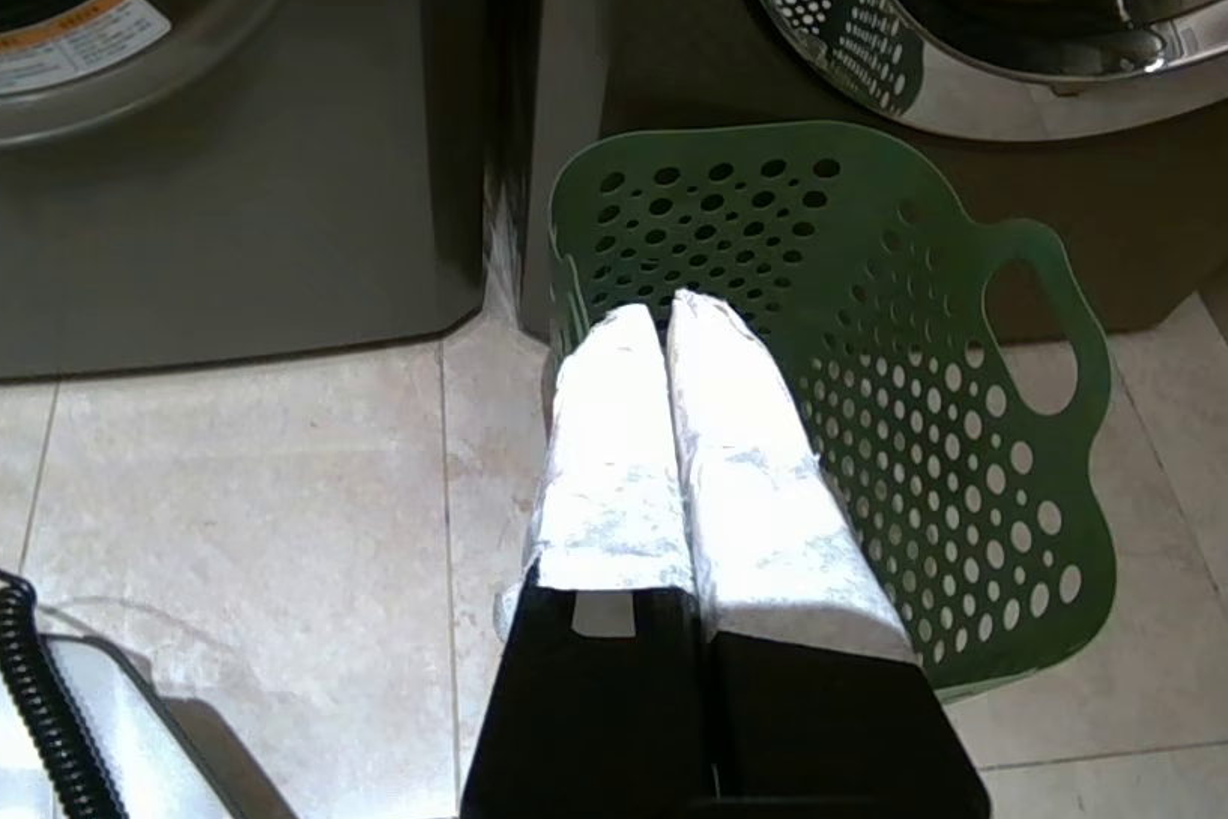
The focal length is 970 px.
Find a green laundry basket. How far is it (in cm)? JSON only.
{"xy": [795, 218], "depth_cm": 74.8}
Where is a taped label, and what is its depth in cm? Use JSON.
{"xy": [20, 60], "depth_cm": 61.2}
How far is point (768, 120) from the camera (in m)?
0.682
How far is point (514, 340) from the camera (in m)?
0.948
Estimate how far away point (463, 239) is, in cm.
83.6
